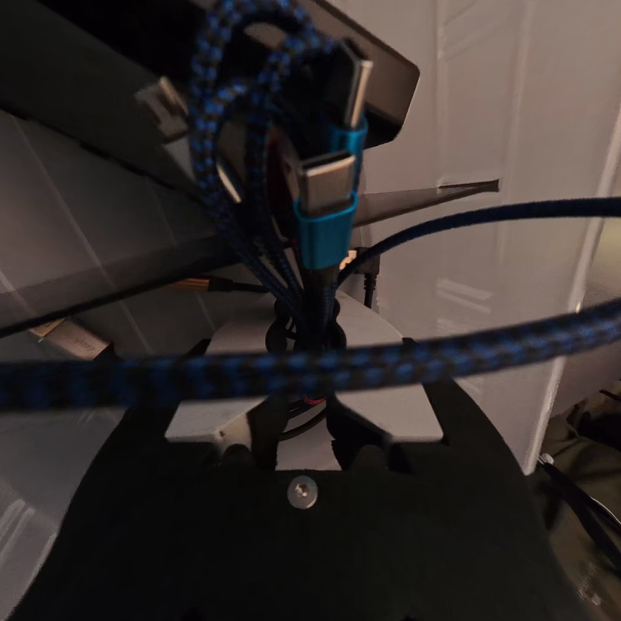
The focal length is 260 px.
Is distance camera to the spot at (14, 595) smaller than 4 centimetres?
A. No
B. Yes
A
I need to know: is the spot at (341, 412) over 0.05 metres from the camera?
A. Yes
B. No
A
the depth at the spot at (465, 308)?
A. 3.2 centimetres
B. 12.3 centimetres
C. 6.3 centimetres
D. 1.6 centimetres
B
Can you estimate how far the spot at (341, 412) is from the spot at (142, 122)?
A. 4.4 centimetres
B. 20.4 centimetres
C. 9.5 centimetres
C
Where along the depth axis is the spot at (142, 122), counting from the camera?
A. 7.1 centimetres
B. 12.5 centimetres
A
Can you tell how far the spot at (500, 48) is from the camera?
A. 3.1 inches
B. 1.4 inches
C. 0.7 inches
A
